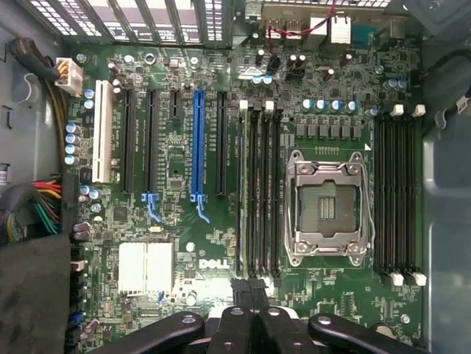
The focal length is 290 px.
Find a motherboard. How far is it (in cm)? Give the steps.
Pixel: (246, 161)
Edge pixels: (79, 199), (420, 193)
Size in the image = √((420 − 79)² + (199 − 193)²) = 341 px
Actual size ≈ 30.4 cm
Depth = focal length × actual size ÷ size in the image = 290 × 30.4 ÷ 341 = 25.9 cm
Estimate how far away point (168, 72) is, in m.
0.262
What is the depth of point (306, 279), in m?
0.261
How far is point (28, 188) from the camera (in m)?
0.197
